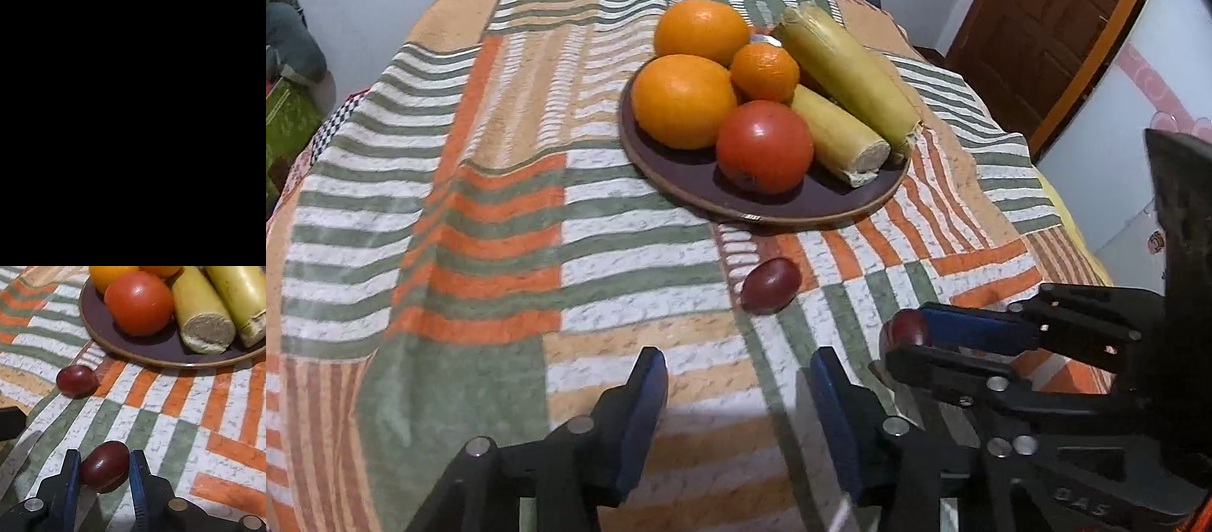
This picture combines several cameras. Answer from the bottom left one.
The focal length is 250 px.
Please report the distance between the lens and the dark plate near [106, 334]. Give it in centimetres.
18.5 cm
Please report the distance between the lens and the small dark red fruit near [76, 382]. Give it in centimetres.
15.4 cm
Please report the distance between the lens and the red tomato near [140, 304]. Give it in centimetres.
15.3 cm
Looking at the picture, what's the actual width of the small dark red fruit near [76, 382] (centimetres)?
2.8 cm
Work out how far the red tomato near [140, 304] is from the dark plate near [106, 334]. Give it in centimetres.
4.1 cm
